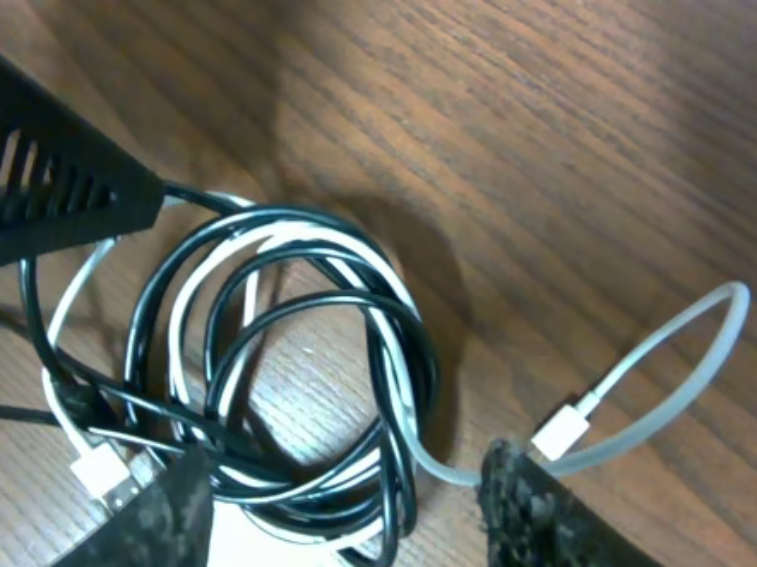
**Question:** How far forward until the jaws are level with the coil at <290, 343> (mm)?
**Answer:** 101

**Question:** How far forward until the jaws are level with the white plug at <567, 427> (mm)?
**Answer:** 74

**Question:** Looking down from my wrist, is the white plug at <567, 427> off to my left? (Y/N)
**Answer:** N.

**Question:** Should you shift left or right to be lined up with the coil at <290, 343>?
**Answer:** left

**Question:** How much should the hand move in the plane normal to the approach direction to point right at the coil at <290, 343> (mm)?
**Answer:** left 17, then down 22

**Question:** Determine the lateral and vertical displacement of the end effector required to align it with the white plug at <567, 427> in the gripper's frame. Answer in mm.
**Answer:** right 74, then down 38

